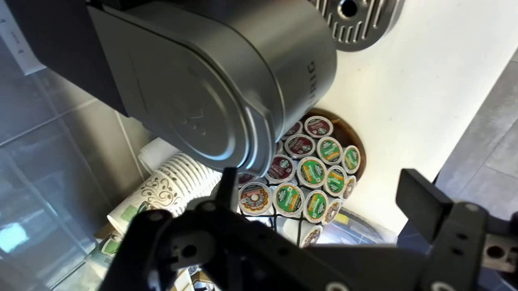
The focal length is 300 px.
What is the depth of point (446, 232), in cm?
9.3
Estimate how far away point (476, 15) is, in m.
0.351
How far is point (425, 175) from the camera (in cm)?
51.2
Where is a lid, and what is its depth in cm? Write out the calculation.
Pixel: (317, 124)
Opposite edges: (304, 127), (333, 127)
Apparent size = 333 - 304 = 29 px
True size: about 5.2 cm
Distance = focal length * true size / apparent size = 300 * 5.2 / 29 = 53.8 cm
